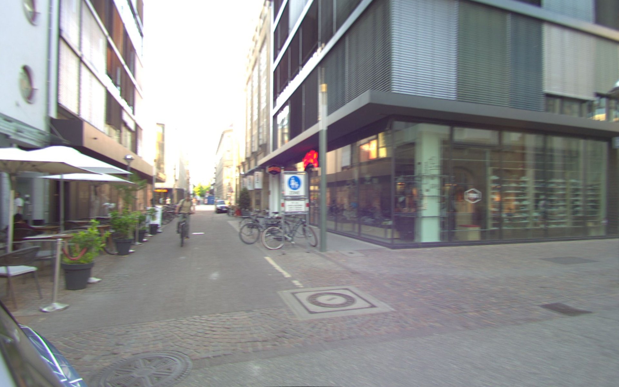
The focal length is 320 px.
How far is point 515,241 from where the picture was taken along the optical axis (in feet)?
34.4

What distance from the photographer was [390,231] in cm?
1058

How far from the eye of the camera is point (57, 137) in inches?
457

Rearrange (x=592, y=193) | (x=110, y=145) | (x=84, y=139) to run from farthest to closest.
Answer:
(x=110, y=145), (x=84, y=139), (x=592, y=193)

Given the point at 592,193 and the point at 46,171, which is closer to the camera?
the point at 46,171

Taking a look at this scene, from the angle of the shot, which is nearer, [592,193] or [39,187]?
[592,193]

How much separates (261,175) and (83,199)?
13386mm

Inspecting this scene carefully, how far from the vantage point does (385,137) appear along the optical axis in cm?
1222

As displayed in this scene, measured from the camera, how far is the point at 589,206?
38.6 feet

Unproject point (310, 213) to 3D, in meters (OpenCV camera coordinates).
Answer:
(0.16, 0.56, 8.60)

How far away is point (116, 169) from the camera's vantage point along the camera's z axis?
8976 mm

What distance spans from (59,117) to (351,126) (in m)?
13.1

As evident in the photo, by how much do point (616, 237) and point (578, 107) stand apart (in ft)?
16.3

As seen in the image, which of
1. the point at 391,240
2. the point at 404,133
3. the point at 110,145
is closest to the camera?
the point at 391,240

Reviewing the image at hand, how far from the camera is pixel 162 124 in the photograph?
66215 mm

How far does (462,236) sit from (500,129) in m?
3.69

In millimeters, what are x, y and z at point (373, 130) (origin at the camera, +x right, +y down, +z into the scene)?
(2448, -2145, 11482)

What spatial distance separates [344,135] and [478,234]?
18.7ft

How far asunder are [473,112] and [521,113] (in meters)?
1.69

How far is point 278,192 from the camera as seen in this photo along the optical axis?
2293 centimetres

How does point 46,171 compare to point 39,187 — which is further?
point 39,187

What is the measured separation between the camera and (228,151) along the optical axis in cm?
7925

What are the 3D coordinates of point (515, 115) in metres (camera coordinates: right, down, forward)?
(6.30, -2.24, 9.63)
